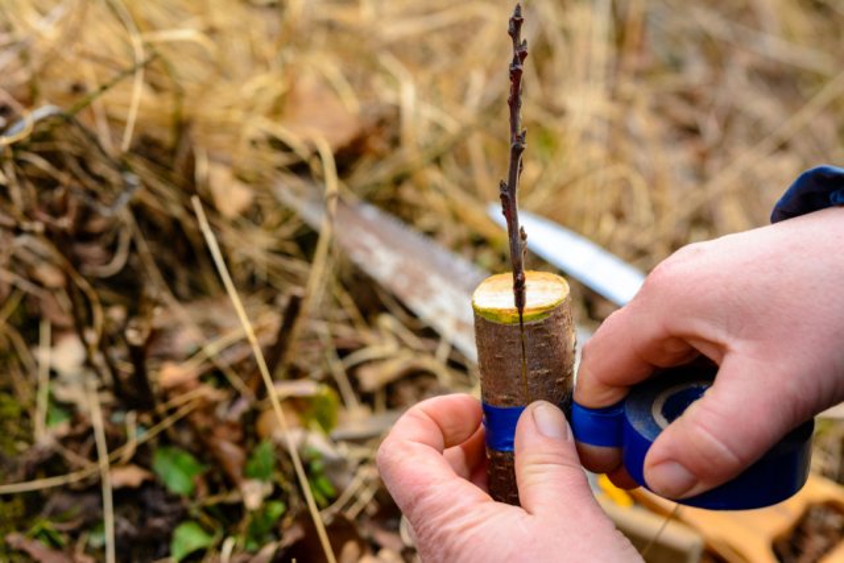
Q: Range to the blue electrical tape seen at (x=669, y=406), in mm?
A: The camera is 432mm from the blue electrical tape seen at (x=669, y=406).
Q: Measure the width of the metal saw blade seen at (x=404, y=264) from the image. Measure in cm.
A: I'd put it at 3.7cm.
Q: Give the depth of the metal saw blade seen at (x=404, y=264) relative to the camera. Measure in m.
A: The camera is 0.767m from the metal saw blade seen at (x=404, y=264).
